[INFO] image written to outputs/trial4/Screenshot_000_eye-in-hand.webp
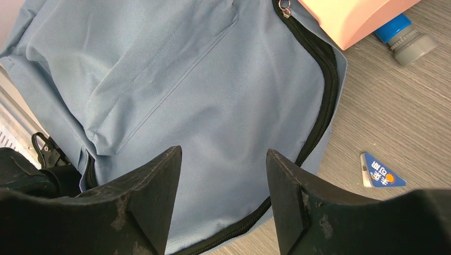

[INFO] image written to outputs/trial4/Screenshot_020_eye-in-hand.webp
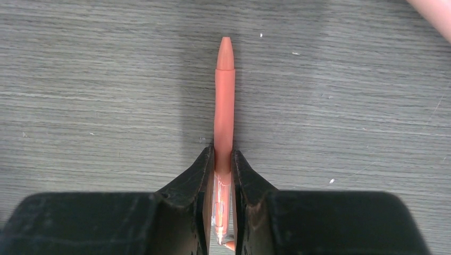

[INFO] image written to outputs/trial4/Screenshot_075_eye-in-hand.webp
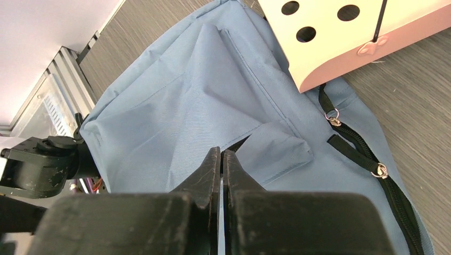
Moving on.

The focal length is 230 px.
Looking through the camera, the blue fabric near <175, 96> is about 29.4 cm away.
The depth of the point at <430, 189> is 23.7 cm.
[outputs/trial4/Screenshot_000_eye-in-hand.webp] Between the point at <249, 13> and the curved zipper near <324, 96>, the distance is 10.8 cm.
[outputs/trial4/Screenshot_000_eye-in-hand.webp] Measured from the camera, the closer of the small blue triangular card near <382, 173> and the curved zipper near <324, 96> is the curved zipper.
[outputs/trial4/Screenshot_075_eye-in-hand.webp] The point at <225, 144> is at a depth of 18.6 cm.
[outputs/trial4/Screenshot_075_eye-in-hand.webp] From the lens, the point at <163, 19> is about 41.8 cm away.
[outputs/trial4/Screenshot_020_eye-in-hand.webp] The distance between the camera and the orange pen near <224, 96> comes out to 12.9 cm.
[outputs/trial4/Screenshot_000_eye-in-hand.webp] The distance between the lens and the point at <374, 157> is 25.8 cm.
